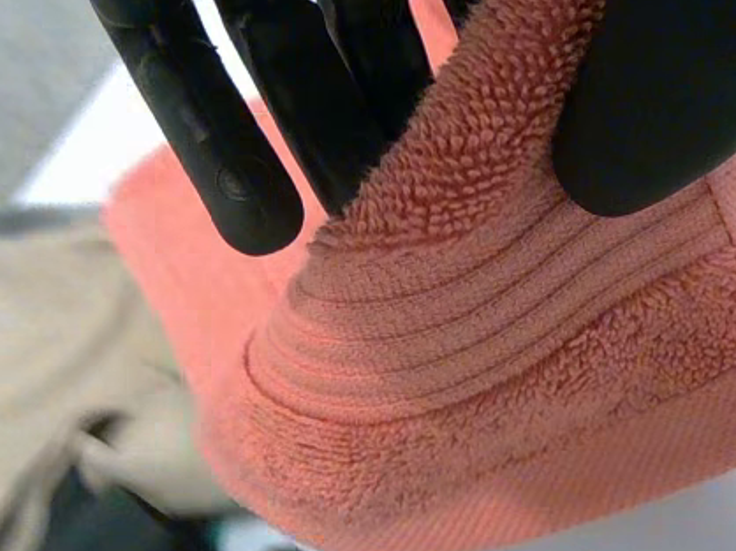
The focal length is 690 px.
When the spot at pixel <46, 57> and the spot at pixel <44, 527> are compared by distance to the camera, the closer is the spot at pixel <44, 527>.
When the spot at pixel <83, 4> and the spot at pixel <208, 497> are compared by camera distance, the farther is the spot at pixel <83, 4>.
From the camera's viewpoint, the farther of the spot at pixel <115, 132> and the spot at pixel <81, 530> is the spot at pixel <115, 132>.
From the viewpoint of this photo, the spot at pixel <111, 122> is 614 millimetres away.
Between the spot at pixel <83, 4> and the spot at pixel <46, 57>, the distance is 60 millimetres.
